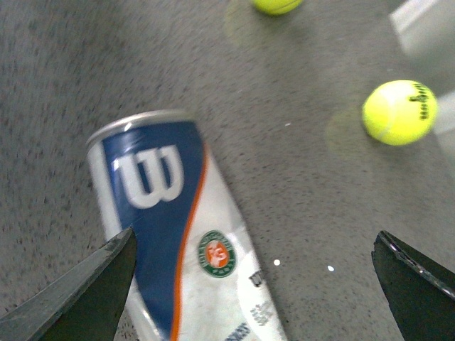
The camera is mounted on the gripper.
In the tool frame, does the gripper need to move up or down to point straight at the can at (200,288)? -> down
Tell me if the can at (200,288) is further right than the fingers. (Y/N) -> N
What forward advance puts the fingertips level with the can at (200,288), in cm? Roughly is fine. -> 3
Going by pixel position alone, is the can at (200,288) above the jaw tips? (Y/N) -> N
